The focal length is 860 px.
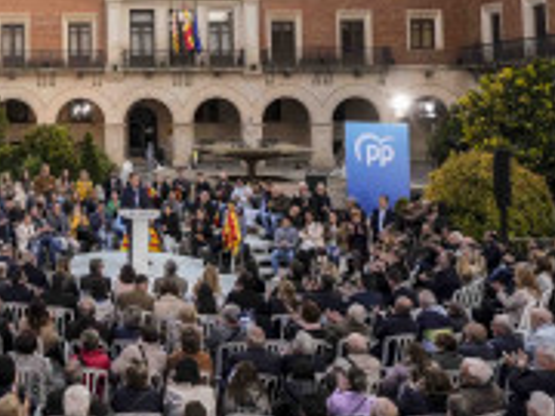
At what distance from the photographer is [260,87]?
38.7 meters

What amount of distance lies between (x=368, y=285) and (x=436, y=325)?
95.4 inches

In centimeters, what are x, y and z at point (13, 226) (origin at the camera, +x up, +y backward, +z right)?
(-34, -1612, -512)

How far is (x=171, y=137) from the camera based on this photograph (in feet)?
132

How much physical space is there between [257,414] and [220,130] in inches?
1381

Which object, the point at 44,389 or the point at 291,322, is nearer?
the point at 44,389

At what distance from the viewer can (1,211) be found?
1597cm

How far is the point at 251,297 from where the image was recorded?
1050cm

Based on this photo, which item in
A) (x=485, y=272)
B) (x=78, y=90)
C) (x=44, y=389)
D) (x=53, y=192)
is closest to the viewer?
(x=44, y=389)

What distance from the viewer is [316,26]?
131 feet

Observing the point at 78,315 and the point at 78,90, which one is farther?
the point at 78,90

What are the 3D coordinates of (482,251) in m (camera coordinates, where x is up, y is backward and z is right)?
(-0.73, -15.03, 3.07)

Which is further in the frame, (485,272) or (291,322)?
(485,272)

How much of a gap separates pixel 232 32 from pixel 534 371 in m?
32.5

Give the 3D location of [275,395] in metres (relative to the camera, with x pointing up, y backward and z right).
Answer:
(-1.72, -8.02, -0.06)

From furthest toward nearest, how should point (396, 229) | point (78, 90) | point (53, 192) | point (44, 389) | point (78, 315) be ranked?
point (78, 90)
point (53, 192)
point (396, 229)
point (78, 315)
point (44, 389)

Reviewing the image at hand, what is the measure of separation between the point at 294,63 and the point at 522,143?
57.8ft

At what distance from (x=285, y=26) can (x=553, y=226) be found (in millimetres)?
22999

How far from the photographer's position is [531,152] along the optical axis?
2273cm

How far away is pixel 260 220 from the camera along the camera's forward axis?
1918 centimetres

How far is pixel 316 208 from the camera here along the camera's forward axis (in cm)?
1862

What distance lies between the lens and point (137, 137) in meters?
41.1

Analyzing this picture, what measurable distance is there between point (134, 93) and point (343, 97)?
905cm
